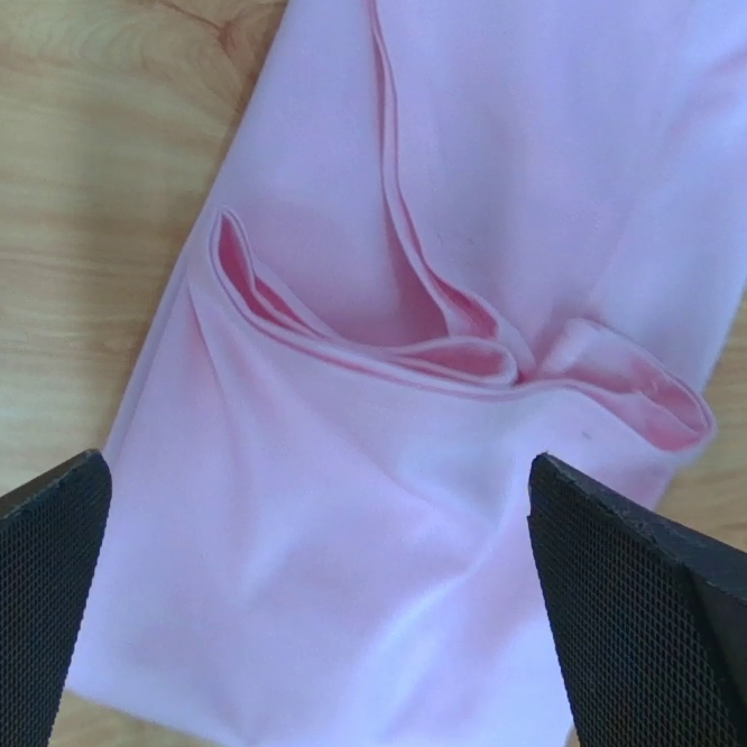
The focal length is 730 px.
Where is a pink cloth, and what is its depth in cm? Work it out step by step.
Location: (400, 472)
Edges: (196, 220), (714, 423)
Size in pixels = sqrt((714 - 196)**2 + (423 - 220)**2) = 556 px
Real size ~ 22.2 cm
Depth = focal length * real size / size in pixels = 730 * 22.2 / 556 = 29.1 cm
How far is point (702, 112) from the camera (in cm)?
29.6
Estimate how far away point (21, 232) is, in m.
0.239
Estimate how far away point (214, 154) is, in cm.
25.1
